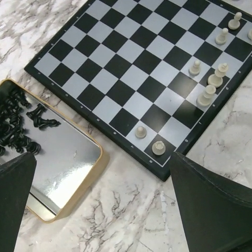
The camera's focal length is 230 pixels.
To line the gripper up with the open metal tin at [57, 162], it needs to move 7 cm to the left.
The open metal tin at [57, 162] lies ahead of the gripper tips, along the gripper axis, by 10 cm.
